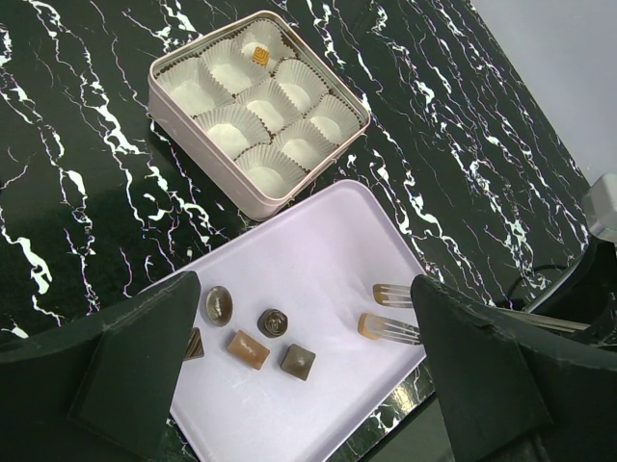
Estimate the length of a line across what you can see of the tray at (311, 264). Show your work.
True span ≈ 22.1 cm
Opposite edges: (239, 236), (348, 434)
Apparent span = √((348 - 239)² + (434 - 236)²) = 226 px
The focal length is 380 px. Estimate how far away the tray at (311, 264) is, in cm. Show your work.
Depth = focal length · true span / apparent span = 380 · 22.1 / 226 = 37.2 cm
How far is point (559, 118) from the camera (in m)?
0.701
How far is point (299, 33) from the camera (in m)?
0.517
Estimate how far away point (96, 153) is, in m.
0.362
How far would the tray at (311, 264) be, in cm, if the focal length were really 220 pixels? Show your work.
Depth = focal length · true span / apparent span = 220 · 22.1 / 226 = 21.5 cm
